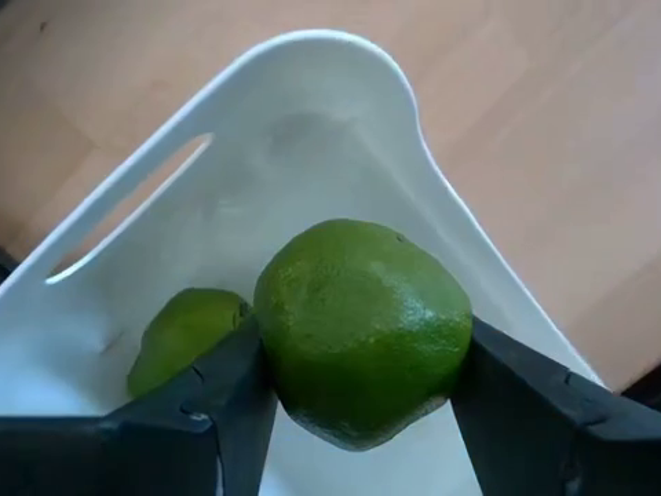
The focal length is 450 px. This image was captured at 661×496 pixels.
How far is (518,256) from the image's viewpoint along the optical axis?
200 mm

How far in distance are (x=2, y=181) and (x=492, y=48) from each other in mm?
202

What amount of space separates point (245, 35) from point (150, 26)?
0.035 meters

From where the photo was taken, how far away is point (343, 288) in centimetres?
8.3

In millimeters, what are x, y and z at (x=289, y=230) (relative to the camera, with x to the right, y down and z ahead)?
(-17, -7, 185)

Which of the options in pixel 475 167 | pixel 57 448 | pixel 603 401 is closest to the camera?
pixel 57 448

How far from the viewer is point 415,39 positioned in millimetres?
170

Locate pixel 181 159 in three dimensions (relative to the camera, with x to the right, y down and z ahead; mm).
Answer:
(-60, -36, 176)

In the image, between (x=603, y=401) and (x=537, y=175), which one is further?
(x=537, y=175)

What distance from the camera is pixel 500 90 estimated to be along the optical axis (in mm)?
177

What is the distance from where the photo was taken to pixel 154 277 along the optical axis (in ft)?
0.573

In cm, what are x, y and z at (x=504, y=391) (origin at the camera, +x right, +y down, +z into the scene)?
(2.7, 2.3, 7.1)

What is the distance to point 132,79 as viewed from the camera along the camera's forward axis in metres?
0.167

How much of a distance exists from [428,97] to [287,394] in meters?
0.135

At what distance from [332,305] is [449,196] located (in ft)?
0.389

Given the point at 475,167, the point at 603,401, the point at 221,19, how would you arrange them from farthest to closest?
the point at 475,167 → the point at 221,19 → the point at 603,401

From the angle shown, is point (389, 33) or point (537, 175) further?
point (537, 175)

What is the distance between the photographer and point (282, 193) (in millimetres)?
182

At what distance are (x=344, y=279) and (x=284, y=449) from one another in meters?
0.153

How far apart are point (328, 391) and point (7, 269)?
15.4 cm

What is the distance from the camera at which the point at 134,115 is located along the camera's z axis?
17.1cm

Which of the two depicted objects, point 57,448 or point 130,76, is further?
point 130,76

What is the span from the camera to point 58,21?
159 mm
